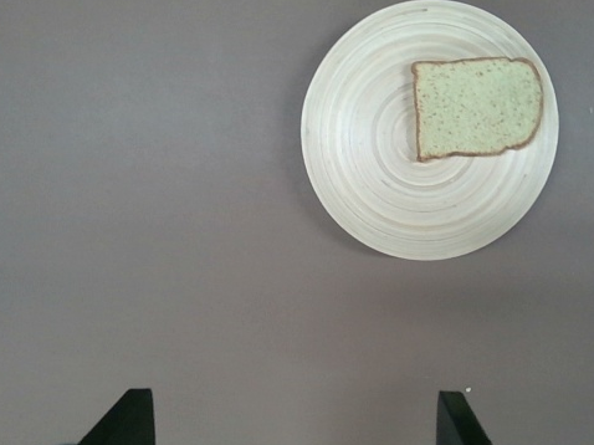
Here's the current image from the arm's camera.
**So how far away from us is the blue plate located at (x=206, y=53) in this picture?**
No blue plate in view, so I can't say.

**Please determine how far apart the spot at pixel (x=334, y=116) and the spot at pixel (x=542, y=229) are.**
Straight line: 30.6 cm.

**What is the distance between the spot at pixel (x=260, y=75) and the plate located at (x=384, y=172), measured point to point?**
Roughly 19.9 cm in a straight line.

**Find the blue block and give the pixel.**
I don't see the blue block anywhere in the frame.

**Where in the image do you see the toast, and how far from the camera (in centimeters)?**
(x=476, y=108), 55.8 cm

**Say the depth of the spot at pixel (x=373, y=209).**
It's about 60.2 cm away.

